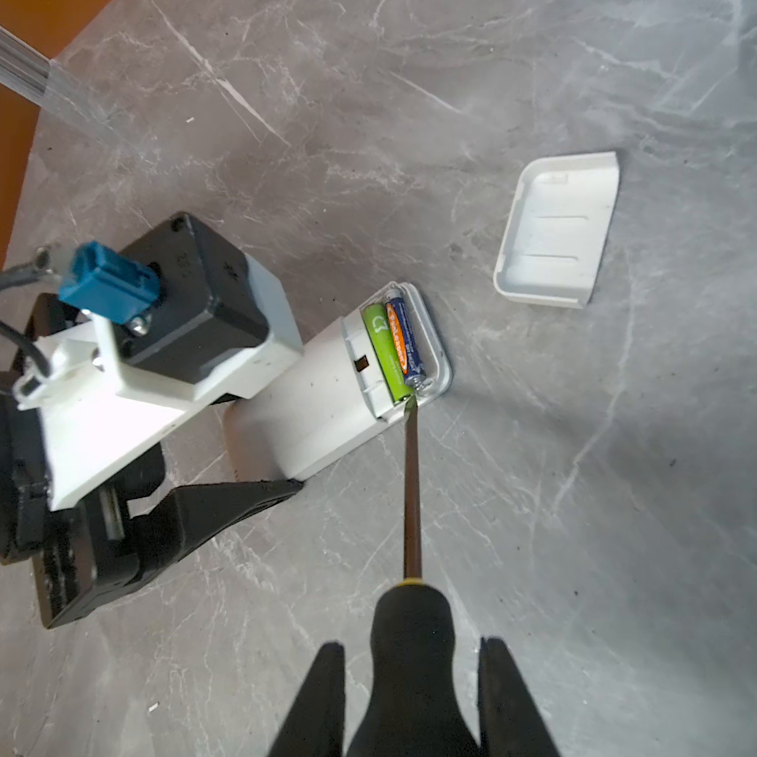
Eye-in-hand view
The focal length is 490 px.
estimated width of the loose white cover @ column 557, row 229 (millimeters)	40
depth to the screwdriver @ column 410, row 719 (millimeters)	71
